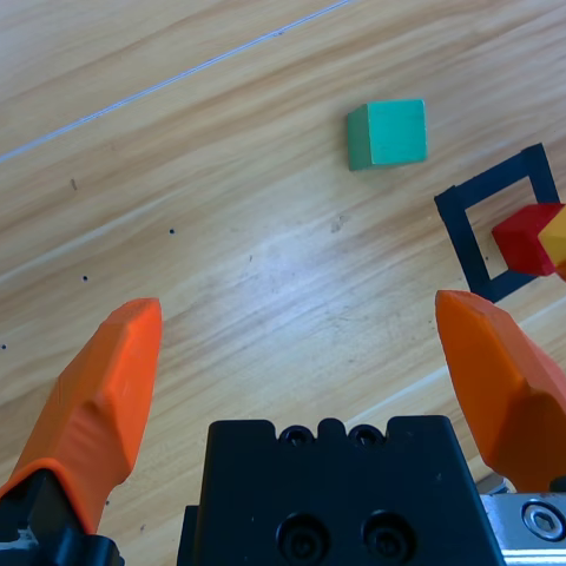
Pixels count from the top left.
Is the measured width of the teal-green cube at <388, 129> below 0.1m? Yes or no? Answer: Yes.
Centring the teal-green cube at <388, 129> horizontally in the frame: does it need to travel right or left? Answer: Left.
